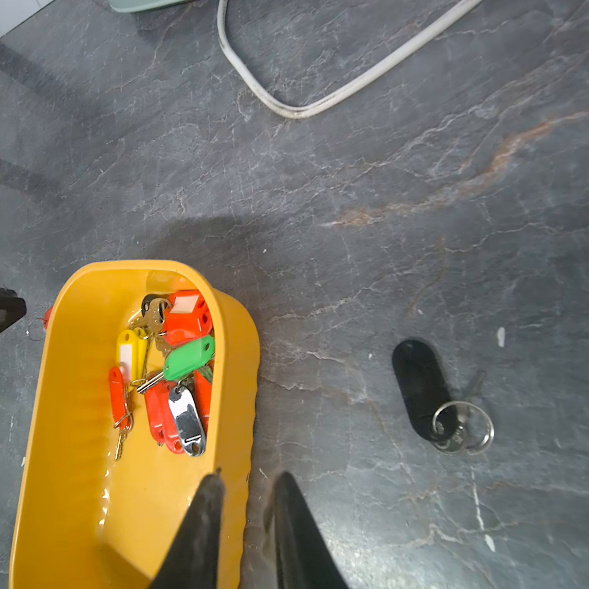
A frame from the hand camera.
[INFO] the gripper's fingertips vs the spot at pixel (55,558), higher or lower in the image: Higher
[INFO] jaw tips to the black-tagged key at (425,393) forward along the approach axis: 7.0 centimeters
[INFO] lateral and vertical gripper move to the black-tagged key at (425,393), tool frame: Right 9.2 centimeters; down 3.3 centimeters
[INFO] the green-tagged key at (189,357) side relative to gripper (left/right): Left
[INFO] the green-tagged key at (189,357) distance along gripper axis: 12.8 centimeters
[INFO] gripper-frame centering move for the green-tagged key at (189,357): Left 4.2 centimeters; down 5.5 centimeters
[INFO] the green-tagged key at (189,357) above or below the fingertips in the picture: Above
